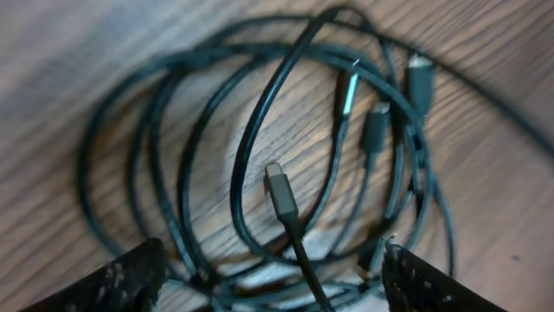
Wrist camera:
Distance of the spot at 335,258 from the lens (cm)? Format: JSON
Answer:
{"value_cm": 17.4}
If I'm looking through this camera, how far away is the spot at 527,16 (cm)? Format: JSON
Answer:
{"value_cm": 20.1}
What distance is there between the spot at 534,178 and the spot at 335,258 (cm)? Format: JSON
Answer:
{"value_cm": 19.2}
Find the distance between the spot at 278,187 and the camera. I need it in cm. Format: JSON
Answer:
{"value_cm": 14.5}
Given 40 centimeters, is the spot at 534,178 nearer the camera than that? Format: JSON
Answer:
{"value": true}
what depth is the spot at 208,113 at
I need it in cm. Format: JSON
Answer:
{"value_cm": 13.7}
